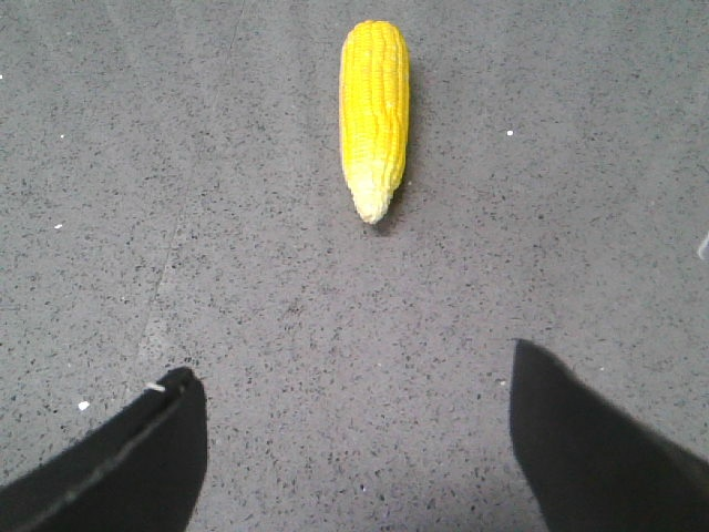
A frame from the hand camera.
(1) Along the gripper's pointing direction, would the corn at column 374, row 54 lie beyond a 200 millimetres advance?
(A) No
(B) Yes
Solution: B
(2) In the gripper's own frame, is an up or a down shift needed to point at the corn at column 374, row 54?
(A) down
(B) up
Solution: B
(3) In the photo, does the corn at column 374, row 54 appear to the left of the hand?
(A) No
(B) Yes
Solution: A
